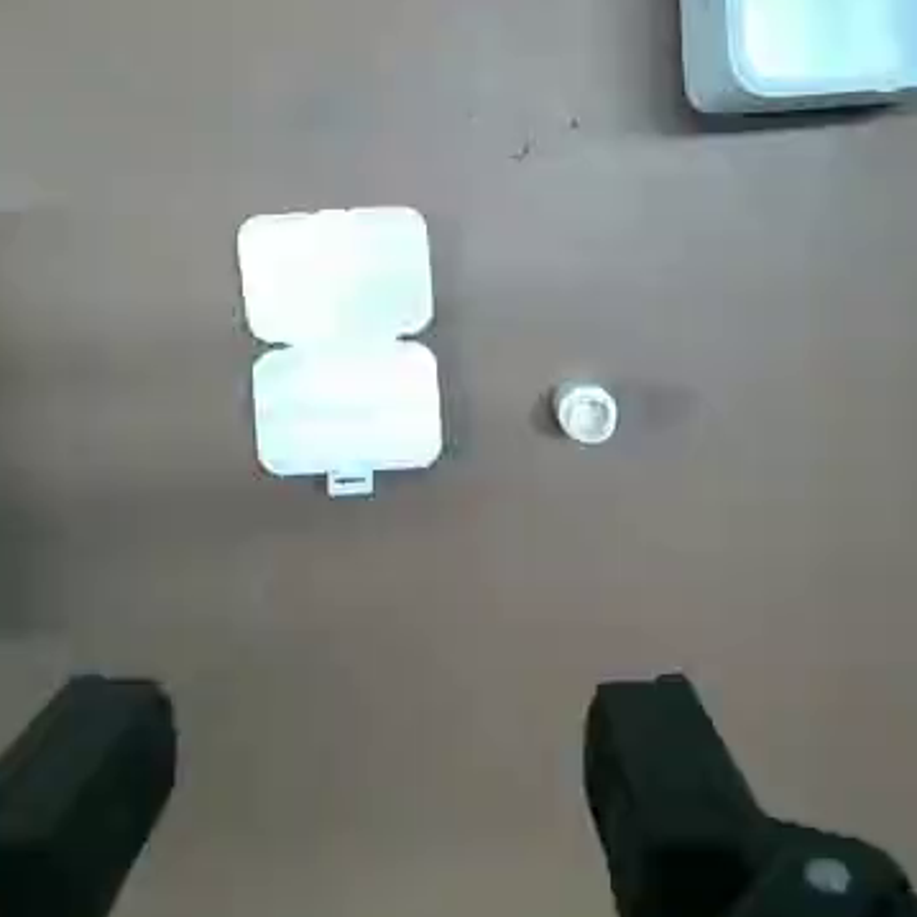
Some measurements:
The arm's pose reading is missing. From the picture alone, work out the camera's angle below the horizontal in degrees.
76 deg
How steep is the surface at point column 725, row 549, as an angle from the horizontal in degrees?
0 deg
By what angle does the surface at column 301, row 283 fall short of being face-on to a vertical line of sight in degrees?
5 deg
